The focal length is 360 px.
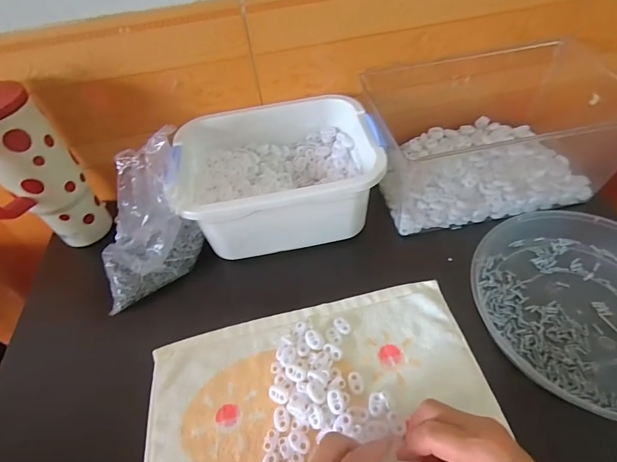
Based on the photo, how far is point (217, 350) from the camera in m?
0.406

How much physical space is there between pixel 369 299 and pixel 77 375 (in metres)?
0.442

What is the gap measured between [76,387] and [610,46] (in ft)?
3.101

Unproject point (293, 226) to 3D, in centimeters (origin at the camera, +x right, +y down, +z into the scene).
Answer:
(-1.8, -0.5, 43.9)

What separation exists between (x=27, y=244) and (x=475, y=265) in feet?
2.477

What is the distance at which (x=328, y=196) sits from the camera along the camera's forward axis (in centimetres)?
40.3

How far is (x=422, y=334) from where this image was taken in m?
0.391

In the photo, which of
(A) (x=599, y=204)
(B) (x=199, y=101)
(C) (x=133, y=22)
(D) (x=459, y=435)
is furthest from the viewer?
(A) (x=599, y=204)

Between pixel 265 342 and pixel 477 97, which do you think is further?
pixel 477 97

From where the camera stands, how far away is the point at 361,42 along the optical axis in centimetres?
47.4

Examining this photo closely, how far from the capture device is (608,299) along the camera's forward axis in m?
0.404

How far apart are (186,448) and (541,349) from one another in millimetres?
367

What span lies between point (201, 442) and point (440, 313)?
28.0cm

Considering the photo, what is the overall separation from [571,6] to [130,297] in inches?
28.02

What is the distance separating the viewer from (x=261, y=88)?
0.499 metres

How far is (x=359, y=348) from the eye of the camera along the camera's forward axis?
0.387m

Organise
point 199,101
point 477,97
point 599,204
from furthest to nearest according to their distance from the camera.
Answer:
1. point 599,204
2. point 477,97
3. point 199,101

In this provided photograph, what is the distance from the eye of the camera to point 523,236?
1.488ft

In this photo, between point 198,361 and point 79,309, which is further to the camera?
point 79,309

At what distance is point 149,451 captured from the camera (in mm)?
342

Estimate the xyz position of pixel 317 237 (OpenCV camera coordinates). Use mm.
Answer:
(12, 8, 458)

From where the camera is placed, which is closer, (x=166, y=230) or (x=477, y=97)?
(x=166, y=230)

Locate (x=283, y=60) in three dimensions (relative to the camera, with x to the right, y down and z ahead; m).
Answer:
(-0.034, -0.228, 0.482)
